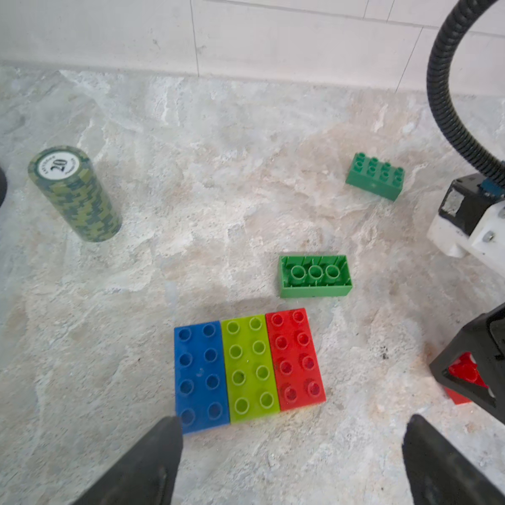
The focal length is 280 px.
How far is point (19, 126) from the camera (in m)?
0.303
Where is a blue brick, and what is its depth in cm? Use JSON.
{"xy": [201, 392], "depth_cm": 17.6}
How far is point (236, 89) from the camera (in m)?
0.388
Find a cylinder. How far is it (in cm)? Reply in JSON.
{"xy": [61, 169], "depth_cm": 20.5}
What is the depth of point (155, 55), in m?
0.393
